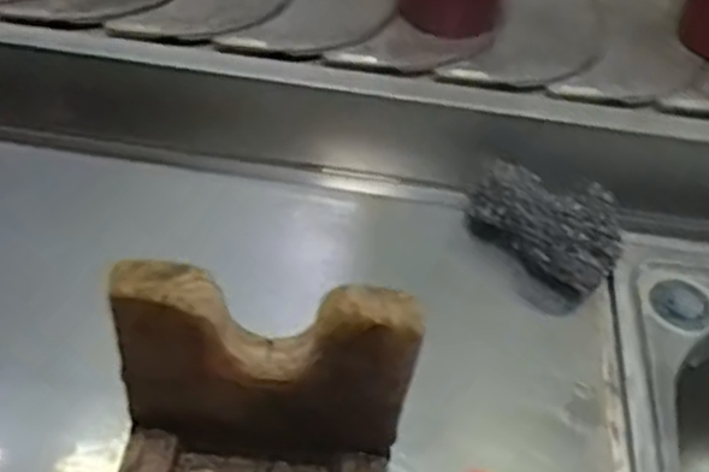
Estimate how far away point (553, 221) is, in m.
0.534
